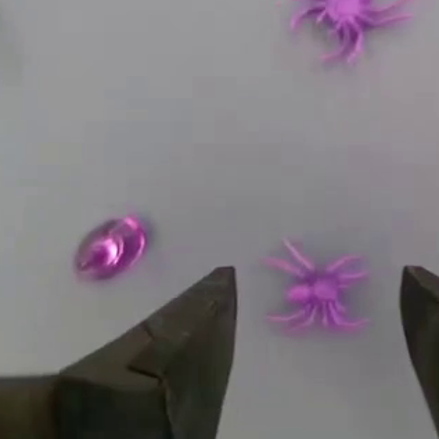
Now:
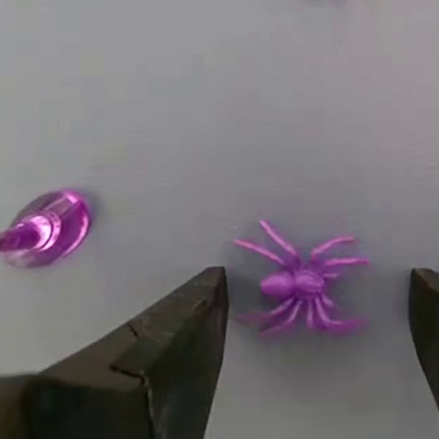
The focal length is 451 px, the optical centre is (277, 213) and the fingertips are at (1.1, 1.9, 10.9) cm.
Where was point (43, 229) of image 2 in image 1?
[111, 249]
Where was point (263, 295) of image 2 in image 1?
[287, 301]
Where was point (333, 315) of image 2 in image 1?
[344, 317]
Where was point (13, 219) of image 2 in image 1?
[82, 240]
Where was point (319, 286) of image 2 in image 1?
[333, 294]
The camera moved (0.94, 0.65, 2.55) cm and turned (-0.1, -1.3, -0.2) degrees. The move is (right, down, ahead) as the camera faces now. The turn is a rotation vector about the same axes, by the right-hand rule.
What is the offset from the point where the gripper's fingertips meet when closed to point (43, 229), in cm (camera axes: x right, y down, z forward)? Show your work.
Match in image 1: (111, 249)
Lens distortion: small
Without the rotation = (111, 249) rotated by (0.1, 1.3, 0.2) degrees = (122, 247)
Shift in x = 122 - 43 = 79 px
Pixels from centre = 122 - 277 = -155 px
Depth = (focal length * move right - pixels from centre * move ahead) / shift = (451 * 0.94 - (-155) * 2.55) / 79 = (423.94 - (-395.25)) / 79 = 819.19 / 79 = 10.4 cm
Right of the camera = (x - centre x) * depth / focal length = (43 - 277) * 10.4 / 451 = -5.4 cm
Down from the camera = (y - centre y) * depth / focal length = (229 - 213) * 10.4 / 451 = 0.4 cm
Offset = (right, down, depth) - fingertips = (-5.4, 0.4, 10.4) - (1.1, 1.9, 10.9) = (-6.5, -1.5, -0.5) cm
Between the fingers? no
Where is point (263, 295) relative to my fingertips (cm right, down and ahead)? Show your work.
Match in image 1: (287, 301)
Lens distortion: small
Without the rotation = (287, 301) rotated by (0.1, 1.3, 0.2) degrees = (297, 300)
Shift in x = 297 - 263 = 34 px
Pixels from centre = 297 - 277 = 20 px
Depth = (focal length * move right - pixels from centre * move ahead) / shift = (451 * 0.94 - 20 * 2.55) / 34 = (423.94 - 51) / 34 = 372.94 / 34 = 11.0 cm
Right of the camera = (x - centre x) * depth / focal length = (263 - 277) * 11.0 / 451 = -0.3 cm
Down from the camera = (y - centre y) * depth / focal length = (295 - 213) * 11.0 / 451 = 2.0 cm
Offset = (right, down, depth) - fingertips = (-0.3, 2.0, 11.0) - (1.1, 1.9, 10.9) = (-1.4, 0.1, 0.1) cm
Between the fingers? yes
